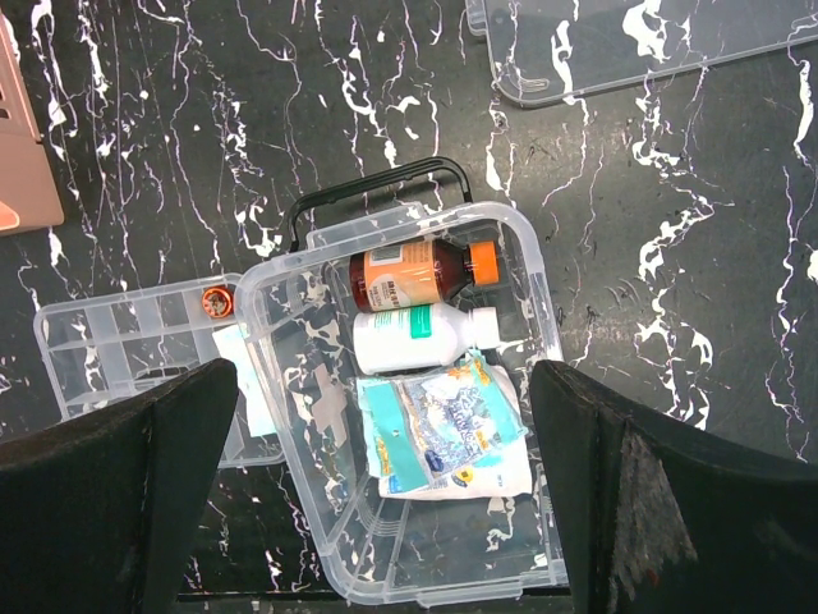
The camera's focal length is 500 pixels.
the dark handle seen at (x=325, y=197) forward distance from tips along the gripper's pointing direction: 15.7 centimetres
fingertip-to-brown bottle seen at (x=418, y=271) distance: 18.8 centimetres
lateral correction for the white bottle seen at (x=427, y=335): right
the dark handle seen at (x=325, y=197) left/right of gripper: left
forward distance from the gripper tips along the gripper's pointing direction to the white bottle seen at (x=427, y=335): 12.2 centimetres
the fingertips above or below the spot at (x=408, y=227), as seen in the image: below
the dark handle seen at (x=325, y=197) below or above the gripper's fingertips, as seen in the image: above
